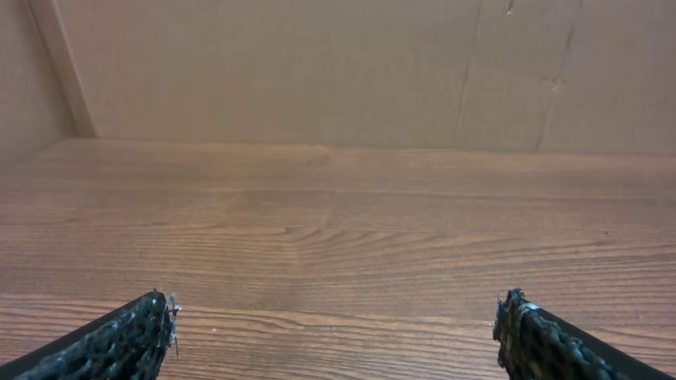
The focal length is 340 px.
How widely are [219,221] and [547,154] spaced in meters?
0.546

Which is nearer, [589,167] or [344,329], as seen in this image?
[344,329]

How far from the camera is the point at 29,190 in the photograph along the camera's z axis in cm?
48.6

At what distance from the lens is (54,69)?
0.601 m

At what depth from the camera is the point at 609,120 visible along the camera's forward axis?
1.887ft

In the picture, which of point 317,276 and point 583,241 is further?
point 583,241

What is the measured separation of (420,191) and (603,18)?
378 mm

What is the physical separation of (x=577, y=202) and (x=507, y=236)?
0.147 metres

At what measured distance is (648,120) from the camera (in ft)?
1.873

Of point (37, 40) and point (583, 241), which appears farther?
point (37, 40)

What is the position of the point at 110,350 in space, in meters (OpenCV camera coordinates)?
(-0.048, 0.034, 0.071)

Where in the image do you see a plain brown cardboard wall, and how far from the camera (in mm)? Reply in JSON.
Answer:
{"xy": [316, 63], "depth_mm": 564}

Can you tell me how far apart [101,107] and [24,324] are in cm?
46.4

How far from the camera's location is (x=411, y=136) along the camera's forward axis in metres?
0.613

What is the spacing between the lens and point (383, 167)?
551 millimetres

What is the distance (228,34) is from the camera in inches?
21.67

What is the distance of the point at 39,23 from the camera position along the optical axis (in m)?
0.563

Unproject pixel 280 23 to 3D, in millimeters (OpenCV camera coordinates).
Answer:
(-93, -263, 537)
